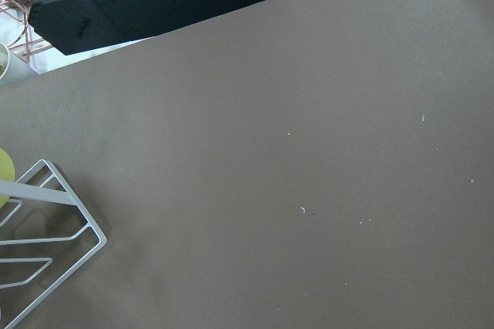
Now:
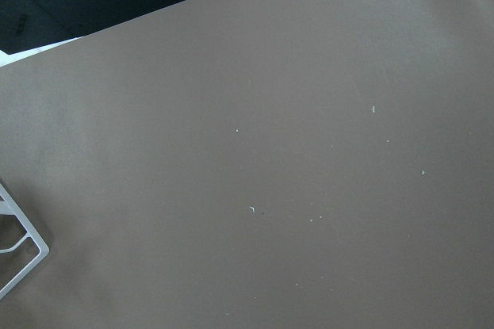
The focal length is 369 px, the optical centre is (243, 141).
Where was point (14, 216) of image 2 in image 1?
[76, 206]
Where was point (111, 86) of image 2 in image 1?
[168, 88]
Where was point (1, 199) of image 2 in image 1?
[64, 190]
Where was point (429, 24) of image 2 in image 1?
[479, 38]
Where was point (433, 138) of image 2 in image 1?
[482, 148]
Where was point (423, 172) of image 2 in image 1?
[471, 180]
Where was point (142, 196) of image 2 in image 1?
[196, 193]
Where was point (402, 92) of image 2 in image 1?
[451, 102]
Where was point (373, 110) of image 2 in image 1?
[422, 119]
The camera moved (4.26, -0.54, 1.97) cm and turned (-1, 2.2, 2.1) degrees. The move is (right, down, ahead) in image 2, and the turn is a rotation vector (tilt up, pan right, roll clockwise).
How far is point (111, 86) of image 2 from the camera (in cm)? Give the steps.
Same point in image 1: (168, 88)
Lens distortion: small
With the camera's turn undone = (168, 88) rotated by (1, -2.2, -2.1) degrees = (151, 84)
Shift in x = 151 - 111 = 40 px
Pixels from centre = 151 - 243 = -92 px
Depth = (focal length * move right - pixels from centre * move ahead) / shift = (369 * 4.26 - (-92) * 1.97) / 40 = (1571.94 - (-181.24)) / 40 = 1753.18 / 40 = 43.8 cm
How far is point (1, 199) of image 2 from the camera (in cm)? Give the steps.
Same point in image 1: (64, 190)
Lens distortion: small
With the camera's turn undone = (64, 190) rotated by (1, -2.2, -2.1) degrees = (48, 191)
Shift in x = 48 - 1 = 47 px
Pixels from centre = 48 - 243 = -195 px
Depth = (focal length * move right - pixels from centre * move ahead) / shift = (369 * 4.26 - (-195) * 1.97) / 47 = (1571.94 - (-384.15)) / 47 = 1956.09 / 47 = 41.6 cm
